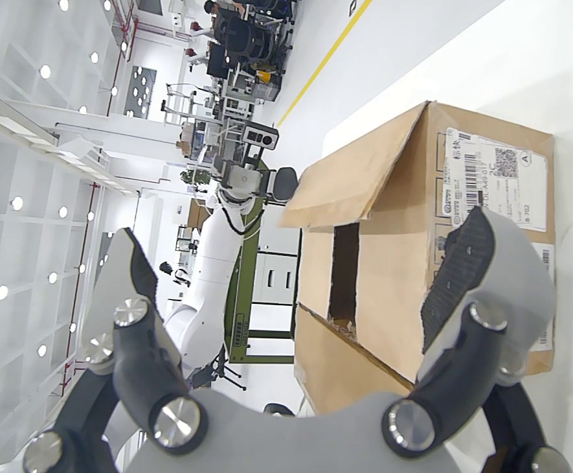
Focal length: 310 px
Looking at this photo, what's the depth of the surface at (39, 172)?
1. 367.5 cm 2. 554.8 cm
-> 2
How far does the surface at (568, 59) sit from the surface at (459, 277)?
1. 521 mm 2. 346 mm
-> 2
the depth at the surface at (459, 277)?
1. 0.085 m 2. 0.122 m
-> 1
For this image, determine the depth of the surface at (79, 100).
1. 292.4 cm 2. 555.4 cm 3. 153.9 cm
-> 2
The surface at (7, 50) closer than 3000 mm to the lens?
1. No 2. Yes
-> 1
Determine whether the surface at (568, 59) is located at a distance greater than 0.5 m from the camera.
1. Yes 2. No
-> 2
